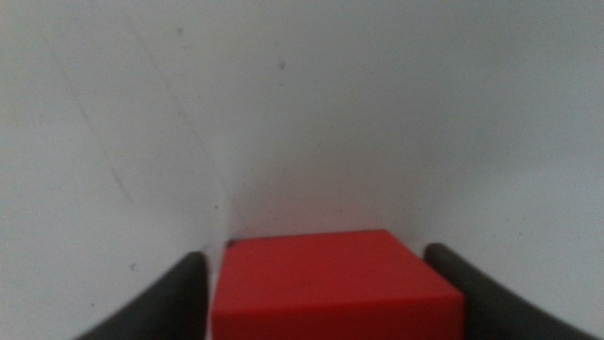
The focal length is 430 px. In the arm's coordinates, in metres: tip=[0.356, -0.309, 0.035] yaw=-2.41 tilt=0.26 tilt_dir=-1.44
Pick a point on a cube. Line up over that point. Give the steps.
Cube: at (336, 289)
Where the gripper would land: (315, 281)
Error right in the image: about 0.001 m
Error up in the image: about 0.007 m
Image right, in the arm's axes = (cos(yaw), sin(yaw)) = (cos(-2.41), sin(-2.41)) = (-0.744, -0.668)
Image up, in the arm's axes = (-sin(yaw), cos(yaw)) = (0.668, -0.744)
Move = error right * image right + error up * image up = 0.001 * (-0.744, -0.668) + 0.007 * (0.668, -0.744) = (0.004, -0.006) m
Goal = tip + move = (0.356, -0.309) + (0.004, -0.006) = (0.360, -0.315) m
Distance to move = sqrt(0.004^2 + (-0.006)^2) = 0.007 m
Lined up to begin with (within 0.02 m)? 0.007 < 0.02, so yes
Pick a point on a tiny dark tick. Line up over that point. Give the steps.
Tiny dark tick: at (216, 207)
Where the gripper would land: (315, 281)
Error right in the image: about -0.027 m
Error up in the image: about 0.019 m
Image right, in the arm's axes = (cos(yaw), sin(yaw)) = (cos(-2.41), sin(-2.41)) = (-0.744, -0.668)
Image up, in the arm's axes = (-sin(yaw), cos(yaw)) = (0.668, -0.744)
Move = error right * image right + error up * image up = -0.027 * (-0.744, -0.668) + 0.019 * (0.668, -0.744) = (0.033, 0.004) m
Goal = tip + move = (0.356, -0.309) + (0.033, 0.004) = (0.389, -0.305) m
Distance to move = sqrt(0.033^2 + 0.004^2) = 0.033 m
Lined up to begin with (within 0.02 m)? 0.033 >= 0.02, so no
